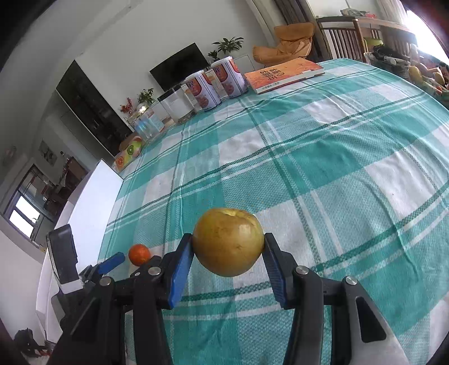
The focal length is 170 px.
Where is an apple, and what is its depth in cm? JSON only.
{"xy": [228, 236], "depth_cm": 9.6}
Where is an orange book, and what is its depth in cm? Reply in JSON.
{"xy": [272, 77], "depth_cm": 36.6}
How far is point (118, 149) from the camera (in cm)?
292.0
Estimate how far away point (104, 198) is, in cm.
36.8
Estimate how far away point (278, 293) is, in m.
0.069
